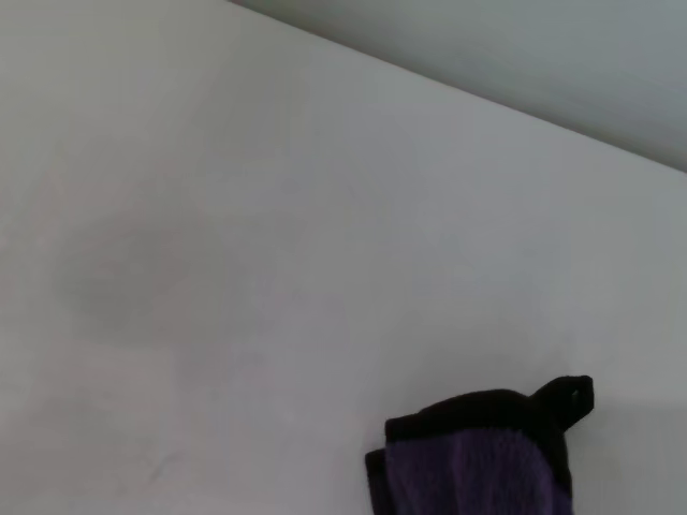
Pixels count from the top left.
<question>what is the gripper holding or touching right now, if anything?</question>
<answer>nothing that can be seen</answer>
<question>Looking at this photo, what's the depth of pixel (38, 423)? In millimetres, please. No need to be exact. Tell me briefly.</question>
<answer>From the lens, pixel (38, 423) is about 252 millimetres away.</answer>
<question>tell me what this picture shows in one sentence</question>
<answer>a folded dark purple cloth item with black edging and a small black loop lies on a plain white surface, partly cut off at the bottom of the photo.</answer>
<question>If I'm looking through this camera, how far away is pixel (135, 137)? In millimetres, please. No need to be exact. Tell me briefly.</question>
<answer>Pixel (135, 137) is at a depth of 325 millimetres.</answer>
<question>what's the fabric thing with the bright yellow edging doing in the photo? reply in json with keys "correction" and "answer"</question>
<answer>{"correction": "the edging is black, not bright yellow", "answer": "it's lying on a white surface, partly out of frame"}</answer>
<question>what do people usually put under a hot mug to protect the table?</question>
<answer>a coaster</answer>
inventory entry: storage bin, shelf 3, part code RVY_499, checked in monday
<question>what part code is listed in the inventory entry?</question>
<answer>the part code listed is RVY_499.</answer>
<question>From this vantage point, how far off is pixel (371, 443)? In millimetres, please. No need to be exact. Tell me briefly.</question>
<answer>Pixel (371, 443) lies at roughly 253 millimetres from the camera.</answer>
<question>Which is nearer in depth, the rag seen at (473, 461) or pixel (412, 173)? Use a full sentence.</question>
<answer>Between the rag seen at (473, 461) and pixel (412, 173), the one closer to the camera is the rag seen at (473, 461).</answer>
